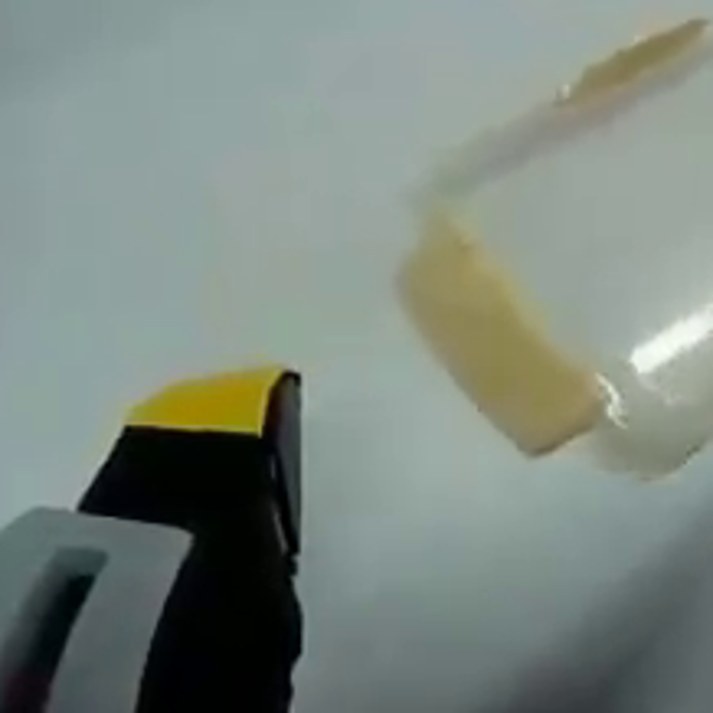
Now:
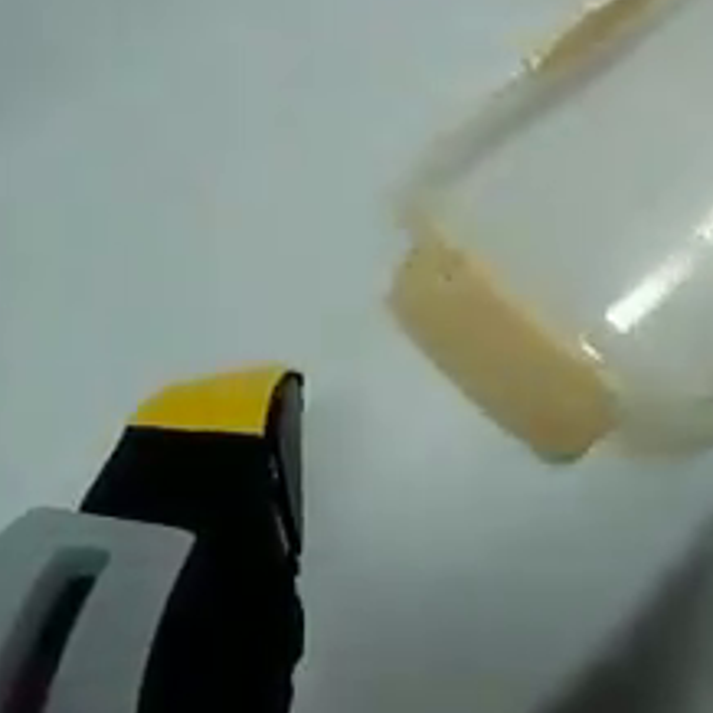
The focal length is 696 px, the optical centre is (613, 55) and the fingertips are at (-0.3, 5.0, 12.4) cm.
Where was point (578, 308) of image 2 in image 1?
[578, 320]
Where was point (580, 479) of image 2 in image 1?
[558, 480]
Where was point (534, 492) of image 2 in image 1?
[514, 485]
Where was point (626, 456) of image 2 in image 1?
[602, 466]
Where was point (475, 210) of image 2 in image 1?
[491, 220]
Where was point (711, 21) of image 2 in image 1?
out of view
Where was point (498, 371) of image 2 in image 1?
[492, 366]
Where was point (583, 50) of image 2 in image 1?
[609, 87]
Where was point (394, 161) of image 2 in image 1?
[414, 166]
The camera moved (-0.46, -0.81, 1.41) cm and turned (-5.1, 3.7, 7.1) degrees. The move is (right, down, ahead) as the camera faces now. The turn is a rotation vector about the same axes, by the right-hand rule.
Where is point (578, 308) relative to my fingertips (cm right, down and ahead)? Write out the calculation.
Same point in image 1: (578, 320)
Lens distortion: small
Corrected for the turn = (578, 320) rotated by (5.1, -3.7, -7.1) degrees = (563, 257)
Shift in y = 257 - 308 = -51 px
Pixels from centre = 257 - 55 = 202 px
Depth = (focal length × move down - pixels from centre × move ahead) / shift = (696 × (-0.81) - 202 × 1.41) / (-51) = (-563.76 - 284.82) / (-51) = -848.58 / (-51) = 16.6 cm
Right of the camera ≈ -0.9 cm
Down from the camera ≈ 6.3 cm
From the fingertips = (right, down, depth) - fingertips = (-0.9, 6.3, 16.6) - (-0.3, 5.0, 12.4) = (-0.6, 1.3, 4.2) cm
Is that point where the fingertips would close? no
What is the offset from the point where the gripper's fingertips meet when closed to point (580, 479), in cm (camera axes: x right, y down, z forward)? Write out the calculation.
Same point in image 1: (558, 480)
Lens distortion: large, but it mostly cancels out here
Corrected for the turn = (558, 480) rotated by (5.1, -3.7, -7.1) degrees = (563, 407)
Shift in y = 407 - 479 = -72 px
Pixels from centre = 407 - 55 = 352 px
Depth = (focal length × move down - pixels from centre × move ahead) / shift = (696 × (-0.81) - 352 × 1.41) / (-72) = (-563.76 - 496.32) / (-72) = -1060.08 / (-72) = 14.7 cm
Right of the camera ≈ -0.8 cm
Down from the camera ≈ 10.3 cm
From the fingertips = (right, down, depth) - fingertips = (-0.8, 10.3, 14.7) - (-0.3, 5.0, 12.4) = (-0.5, 5.3, 2.3) cm
Is that point where the fingertips would close? no
